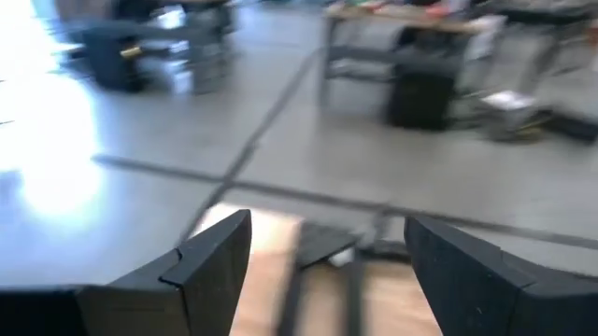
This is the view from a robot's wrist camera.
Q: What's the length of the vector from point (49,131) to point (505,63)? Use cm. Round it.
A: Roughly 384 cm.
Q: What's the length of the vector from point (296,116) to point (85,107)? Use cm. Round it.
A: Roughly 148 cm.
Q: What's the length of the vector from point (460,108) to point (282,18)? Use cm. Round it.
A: Roughly 269 cm.
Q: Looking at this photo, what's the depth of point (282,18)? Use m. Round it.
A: About 3.94 m from the camera.
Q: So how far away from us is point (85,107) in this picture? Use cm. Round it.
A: It's 209 cm away.
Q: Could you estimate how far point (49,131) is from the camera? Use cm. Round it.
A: Depth: 182 cm.
